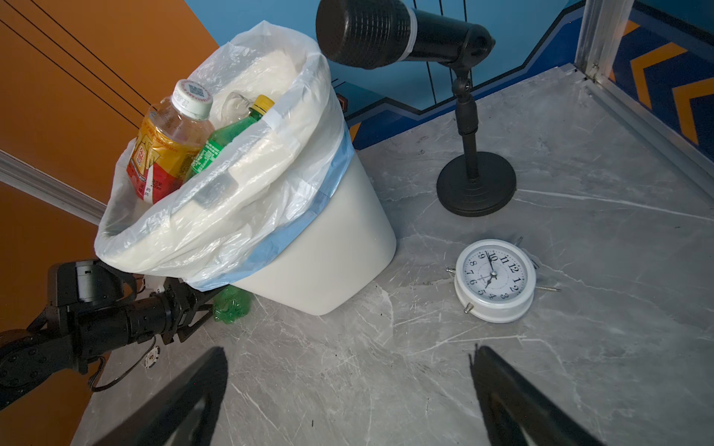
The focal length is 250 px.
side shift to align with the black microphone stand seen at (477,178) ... 0.203m to the right
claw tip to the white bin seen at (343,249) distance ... 0.205m
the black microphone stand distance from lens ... 0.389m
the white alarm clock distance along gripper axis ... 0.165m
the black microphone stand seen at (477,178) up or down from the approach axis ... down
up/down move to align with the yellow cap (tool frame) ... 0.069m up
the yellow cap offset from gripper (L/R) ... 0.100m to the left
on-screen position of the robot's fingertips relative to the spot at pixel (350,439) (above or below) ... above
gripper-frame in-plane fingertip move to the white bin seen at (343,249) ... 0.003m to the left, then 0.080m down
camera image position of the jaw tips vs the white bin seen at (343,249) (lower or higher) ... lower
